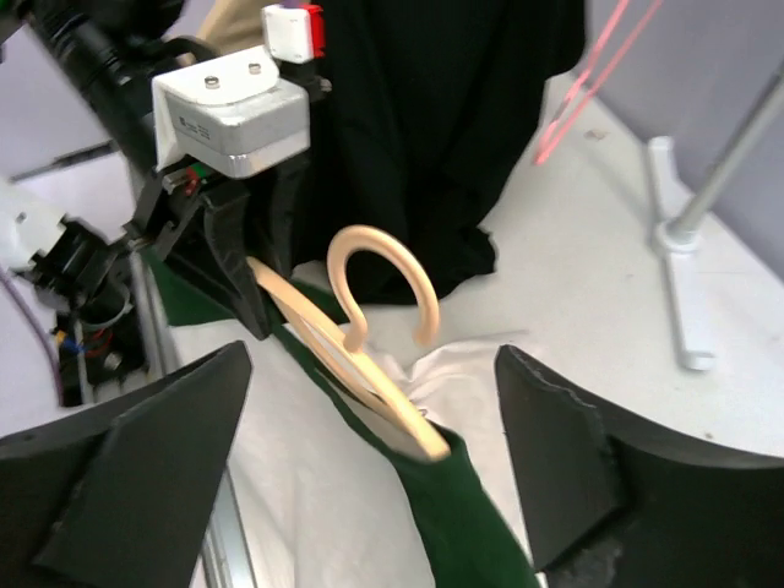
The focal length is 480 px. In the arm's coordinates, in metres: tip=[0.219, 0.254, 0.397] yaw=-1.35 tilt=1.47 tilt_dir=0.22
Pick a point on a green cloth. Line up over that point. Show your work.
Green cloth: pixel (480, 532)
Going straight down, the gripper lands at: (394, 532)
Gap right in the image ≈ 0.054 m
Gap up in the image ≈ -0.028 m
Image right, in the arm's axes = (cos(yaw), sin(yaw)) = (cos(-1.35), sin(-1.35)) = (0.219, -0.976)
Image up, in the arm's axes = (-sin(yaw), cos(yaw)) = (0.976, 0.219)
Move = gap right · image right + gap up · image up = 0.054 · (0.219, -0.976) + (-0.028) · (0.976, 0.219) = (-0.016, -0.059) m
New position = tip + move = (0.219, 0.254) + (-0.016, -0.059) = (0.203, 0.195) m
Length of the move = √((-0.016)² + (-0.059)²) = 0.061 m
Lined up before moving (within 0.02 m)? 0.061 ≥ 0.02, so no
